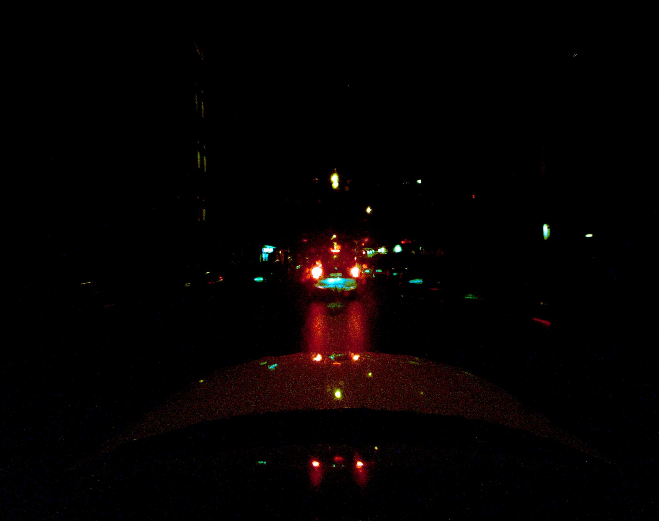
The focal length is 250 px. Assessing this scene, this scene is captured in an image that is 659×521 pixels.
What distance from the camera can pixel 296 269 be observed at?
2920cm

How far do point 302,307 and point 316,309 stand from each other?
1.65 ft

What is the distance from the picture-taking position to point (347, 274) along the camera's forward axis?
32.7 feet

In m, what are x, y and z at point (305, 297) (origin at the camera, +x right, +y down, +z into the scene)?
(-1.13, 1.52, 9.92)

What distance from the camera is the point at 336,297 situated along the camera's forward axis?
32.1 feet

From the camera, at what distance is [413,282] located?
7750 millimetres

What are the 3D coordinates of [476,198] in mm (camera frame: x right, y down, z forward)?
(11791, -4936, 20455)

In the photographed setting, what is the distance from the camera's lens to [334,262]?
9984mm

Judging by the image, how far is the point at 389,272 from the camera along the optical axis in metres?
11.1

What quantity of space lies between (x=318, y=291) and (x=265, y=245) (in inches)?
646

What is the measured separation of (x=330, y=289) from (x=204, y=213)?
11353mm

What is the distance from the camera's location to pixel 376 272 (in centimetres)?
1394

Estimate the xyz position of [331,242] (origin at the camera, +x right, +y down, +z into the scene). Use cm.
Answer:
(-11, -68, 1005)

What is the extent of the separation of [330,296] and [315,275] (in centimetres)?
107

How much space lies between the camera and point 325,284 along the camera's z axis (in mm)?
9934

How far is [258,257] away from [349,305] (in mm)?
19128

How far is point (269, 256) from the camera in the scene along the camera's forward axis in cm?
3005
